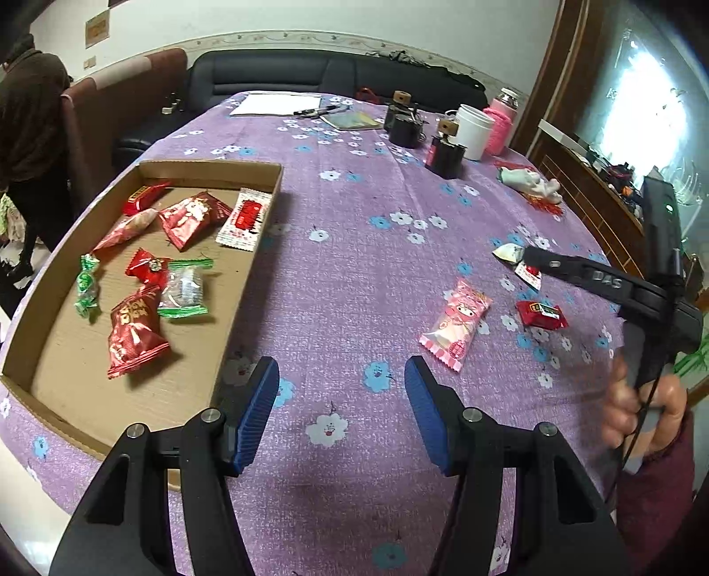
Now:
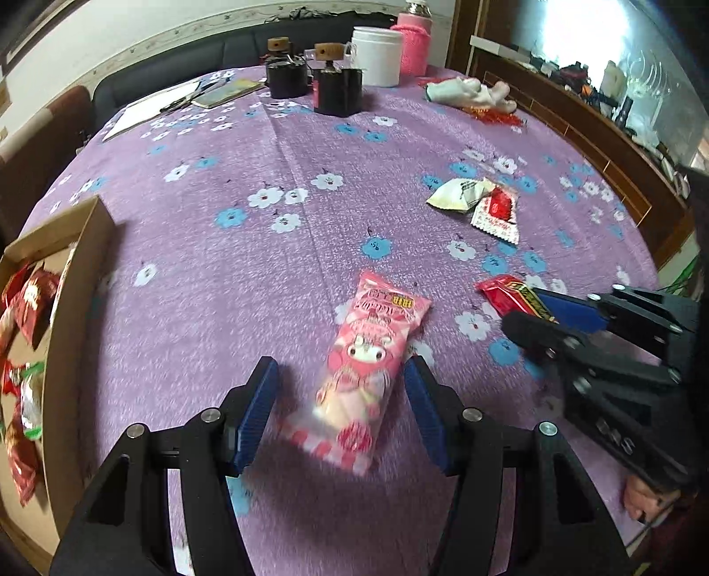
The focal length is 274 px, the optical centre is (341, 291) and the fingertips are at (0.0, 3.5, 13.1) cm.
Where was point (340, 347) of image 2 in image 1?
[452, 306]
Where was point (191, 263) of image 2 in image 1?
[356, 240]
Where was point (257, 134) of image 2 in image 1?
[389, 171]
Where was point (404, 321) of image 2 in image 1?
[481, 304]
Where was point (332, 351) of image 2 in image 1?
[446, 308]
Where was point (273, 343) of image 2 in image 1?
[411, 298]
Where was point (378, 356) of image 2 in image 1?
[470, 314]
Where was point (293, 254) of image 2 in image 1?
[421, 257]
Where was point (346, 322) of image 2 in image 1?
[453, 297]
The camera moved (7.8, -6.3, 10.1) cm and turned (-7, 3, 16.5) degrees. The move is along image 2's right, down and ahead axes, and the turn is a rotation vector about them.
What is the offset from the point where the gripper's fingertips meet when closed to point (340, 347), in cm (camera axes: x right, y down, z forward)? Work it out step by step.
Match in image 1: (452, 306)
Lens distortion: small
Corrected for the turn = (452, 306) rotated by (7, -3, -16.5) degrees = (432, 243)
Shift in y = 243 - 347 = -104 px
Pixels from centre = 243 - 291 = -48 px
Depth = (focal length × move down - pixels from centre × move ahead) / shift = (274 × (-6.3) - (-48) × 10.1) / (-104) = (-1726.2 - (-484.8)) / (-104) = -1241.4 / (-104) = 11.9 cm
Right of the camera = (x - centre x) × depth / focal length = (340 - 341) × 11.9 / 274 = 0.0 cm
Down from the camera = (y - centre y) × depth / focal length = (347 - 291) × 11.9 / 274 = 2.4 cm
From the fingertips = (right, down, depth) - fingertips = (0.0, 2.4, 11.9) - (0.0, 3.5, 13.1) = (0.0, -1.1, -1.2) cm
Between the fingers? maybe
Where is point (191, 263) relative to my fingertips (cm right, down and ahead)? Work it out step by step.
Match in image 1: (356, 240)
Lens distortion: too large to triangulate
Depth ≈ 15.6 cm
Right of the camera ≈ -9.6 cm
Down from the camera ≈ -1.7 cm
From the fingertips = (right, down, depth) - fingertips = (-9.6, -1.7, 15.6) - (0.0, 3.5, 13.1) = (-9.6, -5.2, 2.5) cm
Between the fingers? no
